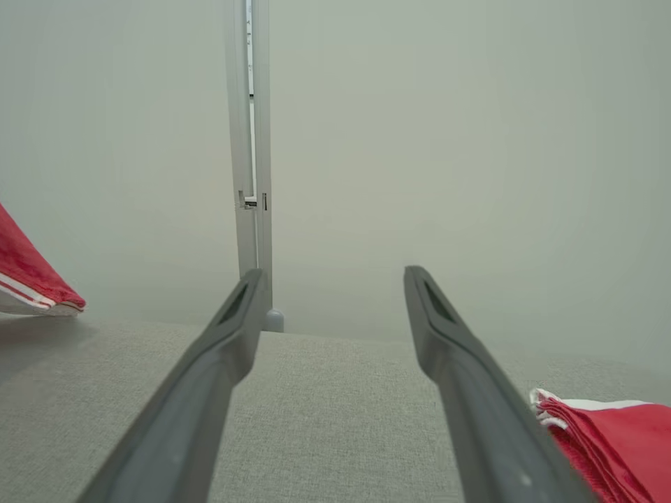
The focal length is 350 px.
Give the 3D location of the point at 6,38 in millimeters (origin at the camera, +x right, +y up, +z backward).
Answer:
(-663, 432, -634)

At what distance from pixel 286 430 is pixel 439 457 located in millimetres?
126

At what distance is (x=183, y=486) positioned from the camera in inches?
2.23

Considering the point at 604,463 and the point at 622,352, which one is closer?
the point at 604,463

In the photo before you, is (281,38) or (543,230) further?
(543,230)

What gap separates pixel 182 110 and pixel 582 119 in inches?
28.49

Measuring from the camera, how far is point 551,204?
25.25 inches

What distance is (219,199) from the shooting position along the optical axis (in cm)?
69.7

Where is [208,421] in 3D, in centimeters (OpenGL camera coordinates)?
(-2.6, -3.4, -6.8)

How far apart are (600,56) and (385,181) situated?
0.40 m

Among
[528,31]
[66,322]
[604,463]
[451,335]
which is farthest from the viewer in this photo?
[528,31]

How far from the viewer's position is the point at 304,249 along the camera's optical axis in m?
0.71

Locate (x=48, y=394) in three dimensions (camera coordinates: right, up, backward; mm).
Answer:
(-274, -137, -311)

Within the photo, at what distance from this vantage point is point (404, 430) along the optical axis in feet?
0.99

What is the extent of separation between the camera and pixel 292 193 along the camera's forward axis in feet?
2.23

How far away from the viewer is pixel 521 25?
1.840 feet

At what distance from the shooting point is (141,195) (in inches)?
27.96

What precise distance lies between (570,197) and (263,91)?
59.2 cm

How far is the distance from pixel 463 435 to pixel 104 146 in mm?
835

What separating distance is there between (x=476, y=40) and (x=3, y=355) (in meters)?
0.80

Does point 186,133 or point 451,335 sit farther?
point 186,133

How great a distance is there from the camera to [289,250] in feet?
2.35

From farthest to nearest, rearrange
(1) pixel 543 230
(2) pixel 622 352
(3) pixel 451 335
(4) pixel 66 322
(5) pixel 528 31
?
(2) pixel 622 352, (1) pixel 543 230, (5) pixel 528 31, (4) pixel 66 322, (3) pixel 451 335
